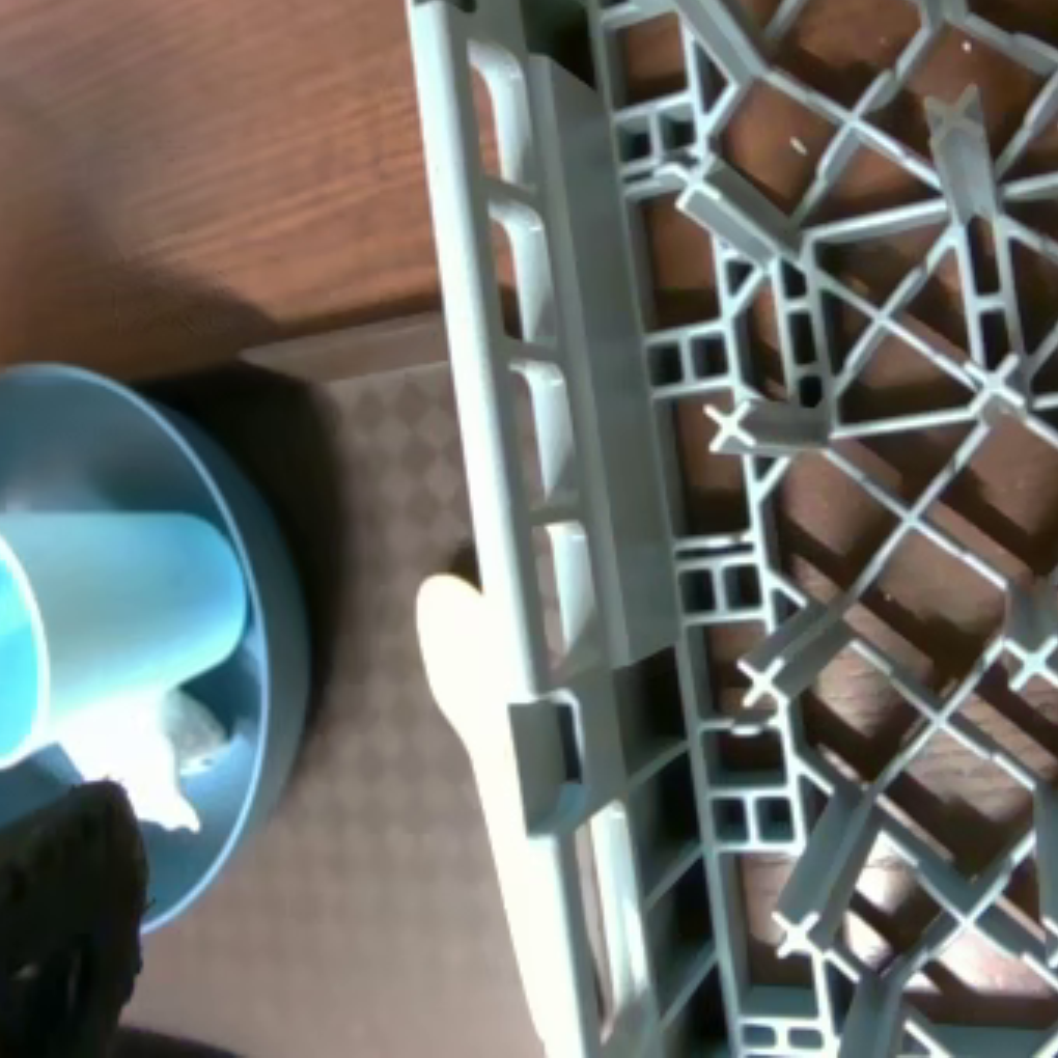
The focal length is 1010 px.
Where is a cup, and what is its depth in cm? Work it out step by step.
Position in the image: (113, 589)
Edge pixels: (77, 514), (77, 726)
Span in the image = 726 − 514 = 212 px
Actual span ≈ 6.4 cm
Distance from the camera = focal length × actual span ÷ span in the image = 1010 × 6.4 ÷ 212 = 30.5 cm
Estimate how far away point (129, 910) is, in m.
0.094
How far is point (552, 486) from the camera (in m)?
0.244
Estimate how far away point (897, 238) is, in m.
0.274
